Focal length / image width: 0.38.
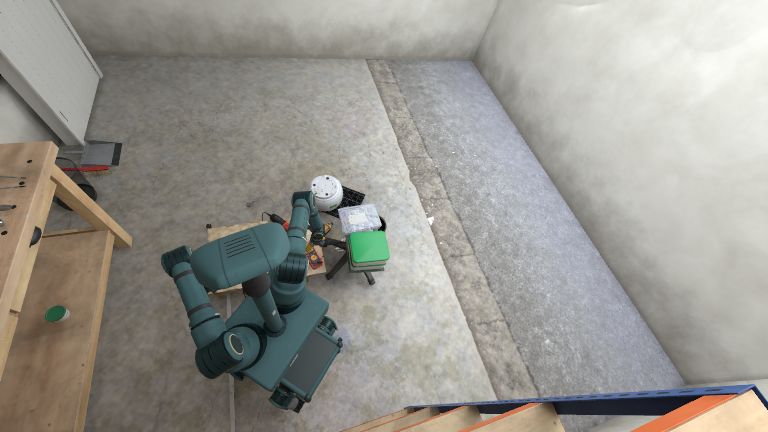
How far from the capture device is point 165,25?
2910 mm

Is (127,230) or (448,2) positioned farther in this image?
(448,2)

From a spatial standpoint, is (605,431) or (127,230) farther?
(127,230)

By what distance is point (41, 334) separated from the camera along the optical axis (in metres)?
1.554

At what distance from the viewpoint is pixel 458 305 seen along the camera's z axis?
2.313 metres

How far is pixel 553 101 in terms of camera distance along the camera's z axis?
10.093 ft

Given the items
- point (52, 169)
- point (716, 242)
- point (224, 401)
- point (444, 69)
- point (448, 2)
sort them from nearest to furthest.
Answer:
point (52, 169)
point (224, 401)
point (716, 242)
point (448, 2)
point (444, 69)

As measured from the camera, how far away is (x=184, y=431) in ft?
5.408

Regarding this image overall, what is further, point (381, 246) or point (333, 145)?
point (333, 145)

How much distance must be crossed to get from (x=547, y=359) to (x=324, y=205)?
6.479 feet

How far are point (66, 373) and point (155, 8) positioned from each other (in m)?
2.963

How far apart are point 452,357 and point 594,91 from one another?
2507 mm

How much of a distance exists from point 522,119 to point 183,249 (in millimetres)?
3510

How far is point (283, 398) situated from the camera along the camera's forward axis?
1.448 m

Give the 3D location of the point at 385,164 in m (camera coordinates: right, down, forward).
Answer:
(0.014, -0.484, 2.918)

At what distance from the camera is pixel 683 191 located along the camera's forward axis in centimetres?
217.8

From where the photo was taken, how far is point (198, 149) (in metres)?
2.612

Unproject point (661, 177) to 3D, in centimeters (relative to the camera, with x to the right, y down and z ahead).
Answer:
(205.0, -28.4, 229.2)

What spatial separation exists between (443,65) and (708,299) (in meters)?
3.466

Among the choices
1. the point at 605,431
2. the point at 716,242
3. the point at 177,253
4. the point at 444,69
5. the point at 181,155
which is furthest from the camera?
the point at 444,69

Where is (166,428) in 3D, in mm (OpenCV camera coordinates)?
(-1150, 1124, 1641)

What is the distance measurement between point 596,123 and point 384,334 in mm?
2517

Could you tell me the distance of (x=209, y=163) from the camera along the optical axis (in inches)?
100.78
